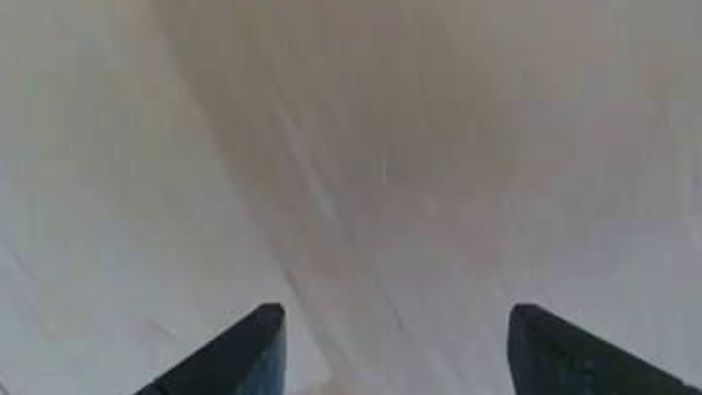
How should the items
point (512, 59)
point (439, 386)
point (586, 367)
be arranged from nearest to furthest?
point (586, 367) < point (512, 59) < point (439, 386)

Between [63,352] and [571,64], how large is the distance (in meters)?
0.114

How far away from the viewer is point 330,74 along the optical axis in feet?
0.343

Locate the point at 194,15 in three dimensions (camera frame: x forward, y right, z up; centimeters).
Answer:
(10.1, -2.6, 3.0)

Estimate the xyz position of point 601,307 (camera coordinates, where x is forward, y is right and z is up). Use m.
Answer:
(0.122, 0.050, -0.022)

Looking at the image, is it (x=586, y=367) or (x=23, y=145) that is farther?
(x=23, y=145)

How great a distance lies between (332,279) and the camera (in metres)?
0.119

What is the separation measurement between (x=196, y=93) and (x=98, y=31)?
1.9 cm

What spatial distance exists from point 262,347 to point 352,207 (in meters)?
0.038

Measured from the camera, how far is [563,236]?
116 millimetres

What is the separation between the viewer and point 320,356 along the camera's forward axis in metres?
0.125

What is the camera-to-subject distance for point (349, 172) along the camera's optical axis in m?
0.111

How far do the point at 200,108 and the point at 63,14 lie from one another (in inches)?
1.04

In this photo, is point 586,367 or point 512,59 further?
point 512,59

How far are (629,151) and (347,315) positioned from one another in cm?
6.1

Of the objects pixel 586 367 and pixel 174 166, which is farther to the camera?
pixel 174 166

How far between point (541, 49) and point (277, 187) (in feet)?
0.168

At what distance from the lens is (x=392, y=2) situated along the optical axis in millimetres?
100

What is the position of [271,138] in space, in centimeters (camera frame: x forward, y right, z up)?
(10.8, -1.4, 1.0)

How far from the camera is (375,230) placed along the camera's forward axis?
11.5cm

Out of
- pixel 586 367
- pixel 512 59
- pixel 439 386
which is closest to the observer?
pixel 586 367

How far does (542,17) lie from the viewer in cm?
10.2

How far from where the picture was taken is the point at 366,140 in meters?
0.109
